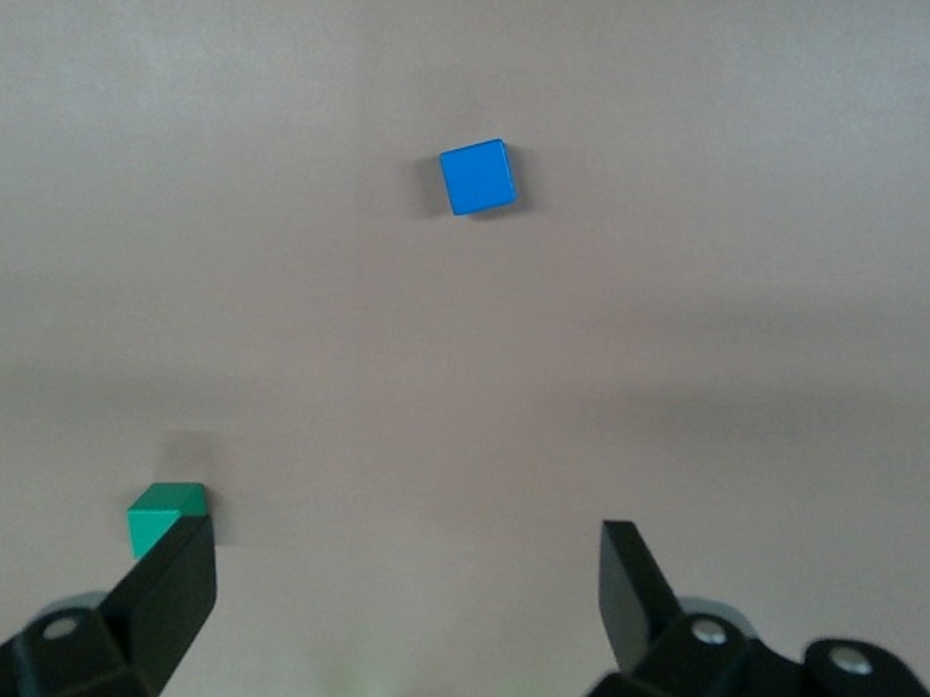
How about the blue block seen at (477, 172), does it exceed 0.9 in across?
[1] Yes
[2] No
[1]
